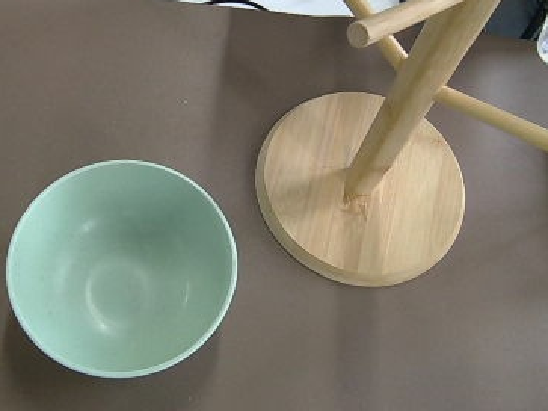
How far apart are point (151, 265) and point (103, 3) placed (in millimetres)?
229

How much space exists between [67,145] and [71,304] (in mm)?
124

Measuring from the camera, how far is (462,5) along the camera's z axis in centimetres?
31.6

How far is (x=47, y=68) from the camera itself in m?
0.514

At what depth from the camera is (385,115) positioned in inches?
16.17

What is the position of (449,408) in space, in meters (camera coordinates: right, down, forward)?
(0.110, 0.128, 0.456)

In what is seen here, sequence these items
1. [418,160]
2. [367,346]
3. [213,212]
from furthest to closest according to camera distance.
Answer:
[418,160], [367,346], [213,212]

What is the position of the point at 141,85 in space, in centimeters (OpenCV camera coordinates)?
(-10.0, -9.1, 52.0)

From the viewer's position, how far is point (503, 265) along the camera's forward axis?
1.652ft

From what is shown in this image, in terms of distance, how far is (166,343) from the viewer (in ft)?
1.351

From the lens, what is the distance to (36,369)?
42.5 cm

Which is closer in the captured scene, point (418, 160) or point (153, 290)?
point (153, 290)

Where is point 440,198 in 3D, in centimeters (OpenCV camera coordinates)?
(11.7, -0.5, 50.5)

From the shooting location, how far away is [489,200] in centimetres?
52.3

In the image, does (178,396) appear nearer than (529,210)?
Yes

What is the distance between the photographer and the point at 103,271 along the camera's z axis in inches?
17.48

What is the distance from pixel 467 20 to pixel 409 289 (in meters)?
0.214

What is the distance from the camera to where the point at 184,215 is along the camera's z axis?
438mm

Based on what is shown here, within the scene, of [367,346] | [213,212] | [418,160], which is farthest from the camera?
[418,160]

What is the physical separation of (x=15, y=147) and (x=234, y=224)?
16.6 centimetres

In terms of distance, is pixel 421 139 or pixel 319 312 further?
pixel 421 139

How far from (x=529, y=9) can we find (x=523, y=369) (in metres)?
0.362

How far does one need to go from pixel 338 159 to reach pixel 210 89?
11.1cm
